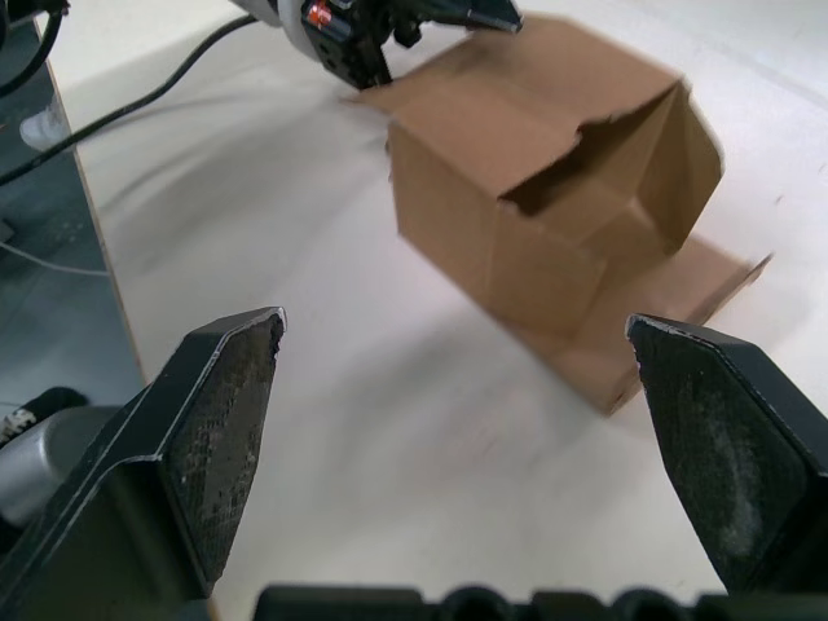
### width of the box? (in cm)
I'd put it at 15.3 cm.

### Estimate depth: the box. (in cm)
Around 23.6 cm.

